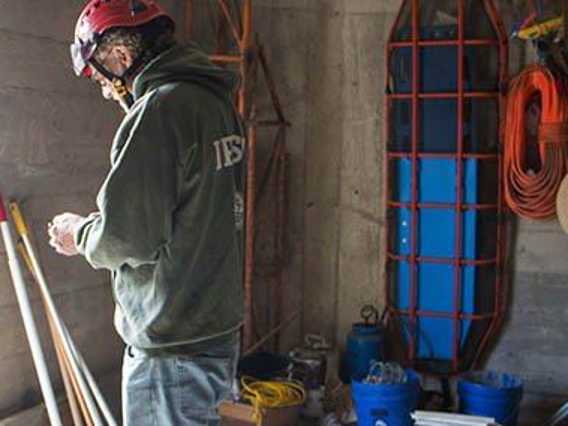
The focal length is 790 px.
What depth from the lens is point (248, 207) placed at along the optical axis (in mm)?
5094

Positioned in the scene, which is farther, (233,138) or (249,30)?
(249,30)

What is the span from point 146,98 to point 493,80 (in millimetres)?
3415

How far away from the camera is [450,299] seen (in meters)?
5.30

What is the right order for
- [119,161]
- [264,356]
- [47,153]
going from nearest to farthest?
[119,161] → [47,153] → [264,356]

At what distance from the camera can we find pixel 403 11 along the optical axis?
5.33 metres

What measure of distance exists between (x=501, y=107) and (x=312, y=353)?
1978mm

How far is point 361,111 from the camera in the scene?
5453mm

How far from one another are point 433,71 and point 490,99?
40 centimetres

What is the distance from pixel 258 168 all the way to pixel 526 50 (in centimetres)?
185

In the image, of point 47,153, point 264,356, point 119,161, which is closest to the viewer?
point 119,161

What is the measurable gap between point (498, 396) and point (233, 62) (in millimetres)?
2513

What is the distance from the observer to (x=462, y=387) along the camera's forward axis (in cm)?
478

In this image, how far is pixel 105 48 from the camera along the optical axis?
98.6 inches

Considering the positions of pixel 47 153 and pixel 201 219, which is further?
pixel 47 153

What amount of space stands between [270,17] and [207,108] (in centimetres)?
324

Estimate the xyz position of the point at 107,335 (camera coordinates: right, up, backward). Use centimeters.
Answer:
(-101, -70, -443)

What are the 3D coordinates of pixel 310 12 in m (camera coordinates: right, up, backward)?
(0.17, 1.36, -5.45)

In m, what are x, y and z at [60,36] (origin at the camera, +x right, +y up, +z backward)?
(-1.13, 0.89, -3.92)

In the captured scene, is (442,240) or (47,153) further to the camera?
(442,240)

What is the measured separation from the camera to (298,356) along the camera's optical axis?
17.0 ft

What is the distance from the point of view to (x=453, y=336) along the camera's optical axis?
17.3 feet

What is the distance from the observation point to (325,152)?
552 cm
